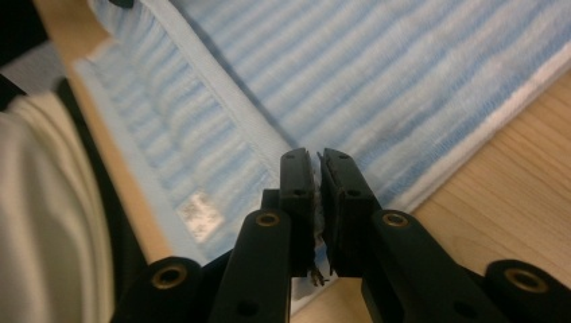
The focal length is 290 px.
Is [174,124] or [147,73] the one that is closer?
[174,124]

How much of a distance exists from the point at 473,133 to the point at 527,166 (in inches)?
1.05

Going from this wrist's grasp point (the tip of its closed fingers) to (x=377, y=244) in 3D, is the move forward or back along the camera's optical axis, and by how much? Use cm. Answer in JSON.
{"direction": "back", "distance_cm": 4.6}

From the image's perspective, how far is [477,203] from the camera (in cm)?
13.4

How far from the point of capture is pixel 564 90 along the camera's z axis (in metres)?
0.146

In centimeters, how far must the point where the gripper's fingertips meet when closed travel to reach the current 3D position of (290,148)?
5.3

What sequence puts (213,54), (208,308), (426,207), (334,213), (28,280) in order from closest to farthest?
(208,308)
(334,213)
(426,207)
(28,280)
(213,54)

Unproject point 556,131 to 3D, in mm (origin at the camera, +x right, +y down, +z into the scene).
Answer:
(130, -14, 139)

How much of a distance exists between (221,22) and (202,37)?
0.018 meters

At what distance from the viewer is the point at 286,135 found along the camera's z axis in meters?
0.172

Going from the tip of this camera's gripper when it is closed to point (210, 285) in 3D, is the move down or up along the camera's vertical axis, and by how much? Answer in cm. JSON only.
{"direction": "down", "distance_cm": 2.0}

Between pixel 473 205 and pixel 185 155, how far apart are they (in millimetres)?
157

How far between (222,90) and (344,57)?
80 millimetres

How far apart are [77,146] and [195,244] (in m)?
0.134

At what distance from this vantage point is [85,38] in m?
0.246

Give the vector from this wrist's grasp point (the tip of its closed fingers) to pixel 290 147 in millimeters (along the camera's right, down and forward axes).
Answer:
(-6, -14, 52)

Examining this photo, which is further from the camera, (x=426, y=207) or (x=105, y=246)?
(x=105, y=246)

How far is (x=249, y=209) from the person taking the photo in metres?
0.151

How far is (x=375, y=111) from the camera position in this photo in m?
0.163

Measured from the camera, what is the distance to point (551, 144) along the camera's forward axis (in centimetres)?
13.7

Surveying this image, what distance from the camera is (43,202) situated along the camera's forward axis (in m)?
0.190

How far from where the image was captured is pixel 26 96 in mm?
245

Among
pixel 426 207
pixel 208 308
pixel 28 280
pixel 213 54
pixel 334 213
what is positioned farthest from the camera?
pixel 213 54

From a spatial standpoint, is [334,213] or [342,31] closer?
[334,213]

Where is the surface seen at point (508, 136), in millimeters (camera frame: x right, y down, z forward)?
(110, -12, 143)

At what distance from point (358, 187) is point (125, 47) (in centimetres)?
22.5

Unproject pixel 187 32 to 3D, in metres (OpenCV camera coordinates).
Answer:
(-0.069, -0.091, 0.207)
